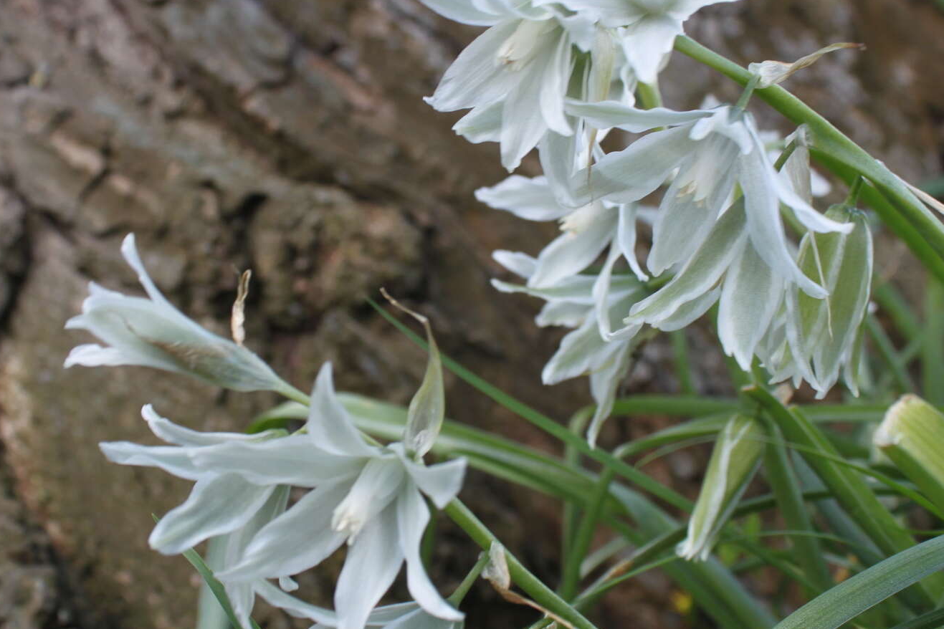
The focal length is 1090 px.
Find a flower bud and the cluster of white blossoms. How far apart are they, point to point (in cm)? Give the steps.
Flower bud: pixel (163, 337), depth ≈ 15.2 cm
Cluster of white blossoms: pixel (592, 96), depth ≈ 16.6 cm
Offset in the image plane ≈ 7.1 cm
Depth offset = 16.6 - 15.2 = 1.4 cm
Distance = √(offset in the image plane² + depth offset²) = √(7.1² + 1.4²) = 7.2 cm
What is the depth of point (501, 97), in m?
0.174
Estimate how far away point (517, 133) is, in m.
0.174
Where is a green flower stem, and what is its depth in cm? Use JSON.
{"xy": [896, 215], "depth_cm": 16.7}
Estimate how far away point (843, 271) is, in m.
0.170
